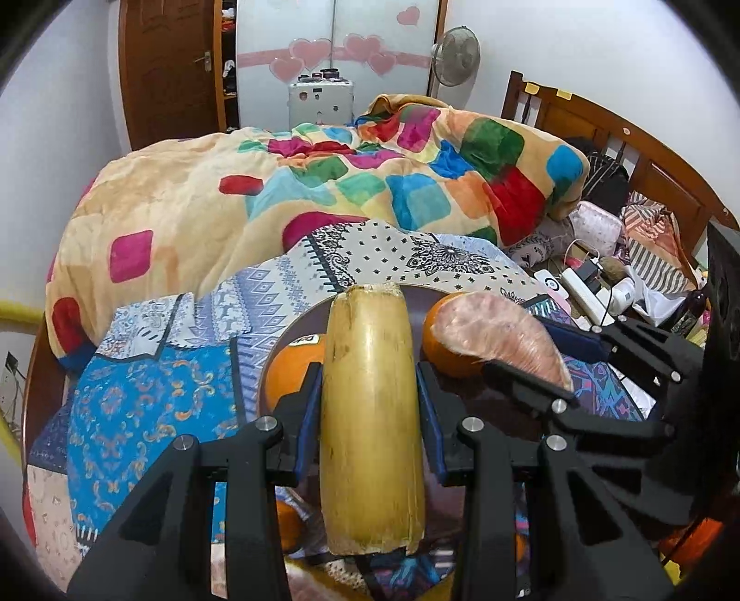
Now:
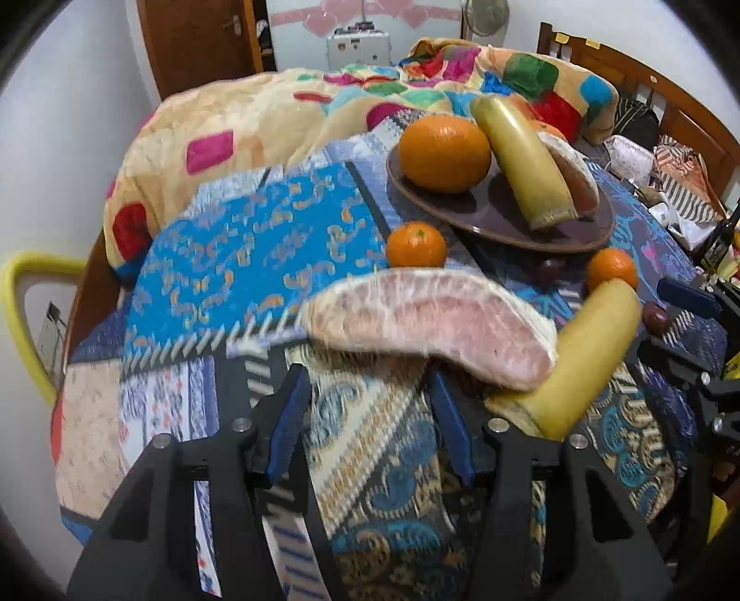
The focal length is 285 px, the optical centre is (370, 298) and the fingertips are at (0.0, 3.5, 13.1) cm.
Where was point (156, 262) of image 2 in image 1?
[77, 434]
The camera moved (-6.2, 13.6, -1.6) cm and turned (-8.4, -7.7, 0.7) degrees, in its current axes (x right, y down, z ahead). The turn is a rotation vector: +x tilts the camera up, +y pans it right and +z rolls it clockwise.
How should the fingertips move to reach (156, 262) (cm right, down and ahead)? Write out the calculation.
Same point in image 1: (77, 434)
Lens distortion: too large to triangulate
Depth ≈ 19.0 cm
Right of the camera ≈ -18.2 cm
Down from the camera ≈ -3.0 cm
From the fingertips = (right, down, depth) − fingertips = (-18.2, -3.0, 19.0) − (0.0, 3.5, 13.1) = (-18.2, -6.5, 5.9) cm
Between the fingers? no
